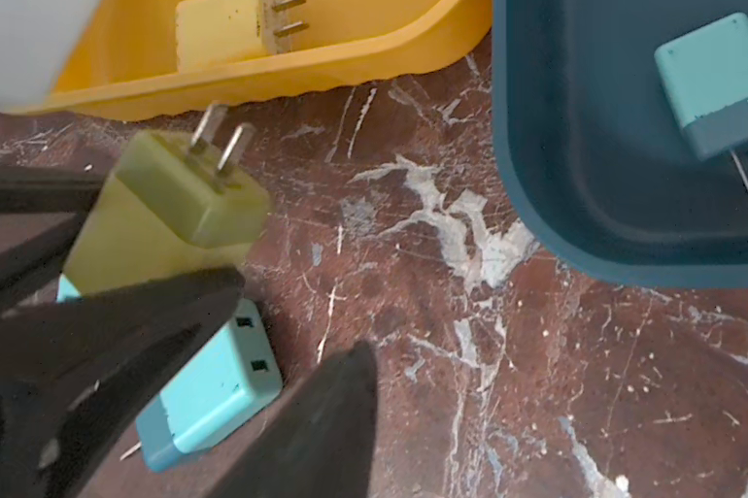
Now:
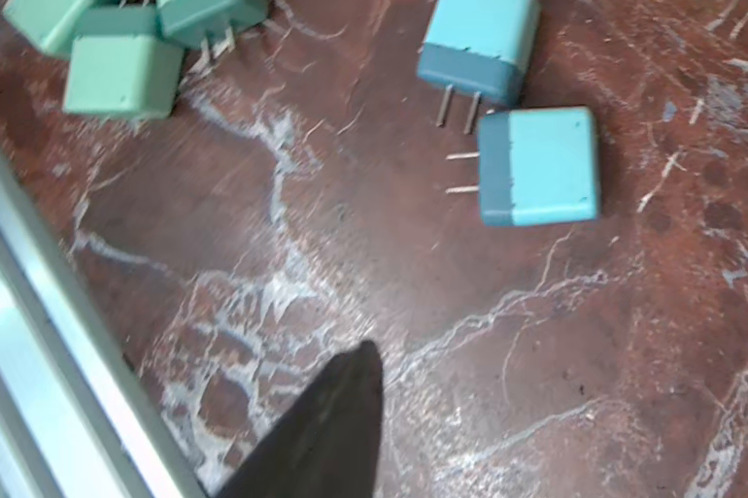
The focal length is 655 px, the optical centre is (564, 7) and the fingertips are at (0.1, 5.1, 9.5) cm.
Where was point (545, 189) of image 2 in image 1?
[198, 402]
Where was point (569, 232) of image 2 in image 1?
[263, 423]
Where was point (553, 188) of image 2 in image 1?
[205, 397]
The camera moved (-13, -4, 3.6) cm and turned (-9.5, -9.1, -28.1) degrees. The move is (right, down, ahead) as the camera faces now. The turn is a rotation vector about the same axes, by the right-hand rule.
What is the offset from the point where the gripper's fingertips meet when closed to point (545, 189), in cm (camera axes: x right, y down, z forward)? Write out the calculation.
Same point in image 1: (198, 402)
Lens distortion: small
With the camera's turn undone = (198, 402) rotated by (9.5, 9.1, 28.1) degrees = (241, 84)
Parallax in x = 241 - 545 = -304 px
Pixels from centre = 241 - 564 = -323 px
Depth = (focal length * move right - pixels from centre * move ahead) / parallax = (655 * (-13) - (-323) * 3.6) / (-304) = (-8515 - (-1162.8)) / (-304) = -7352.2 / (-304) = 24.2 cm
Right of the camera ≈ -0.7 cm
Down from the camera ≈ 6.3 cm
Offset = (right, down, depth) - fingertips = (-0.7, 6.3, 24.2) - (0.1, 5.1, 9.5) = (-0.8, 1.2, 14.7) cm
Between the fingers? no
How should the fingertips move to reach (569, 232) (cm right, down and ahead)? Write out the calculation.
Same point in image 1: (263, 423)
Lens distortion: small
With the camera's turn undone = (263, 423) rotated by (9.5, 9.1, 28.1) degrees = (281, 128)
Parallax in x = 281 - 569 = -288 px
Pixels from centre = 281 - 564 = -283 px
Depth = (focal length * move right - pixels from centre * move ahead) / parallax = (655 * (-13) - (-283) * 3.6) / (-288) = (-8515 - (-1018.8)) / (-288) = -7496.2 / (-288) = 26.0 cm
Right of the camera ≈ 0.2 cm
Down from the camera ≈ 8.3 cm
Offset = (right, down, depth) - fingertips = (0.2, 8.3, 26.0) - (0.1, 5.1, 9.5) = (0.1, 3.2, 16.5) cm
Between the fingers? no
